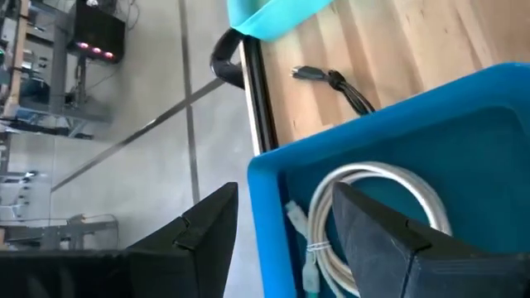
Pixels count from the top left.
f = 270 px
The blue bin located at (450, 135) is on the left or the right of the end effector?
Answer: right
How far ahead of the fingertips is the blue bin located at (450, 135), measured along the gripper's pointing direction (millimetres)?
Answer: 138
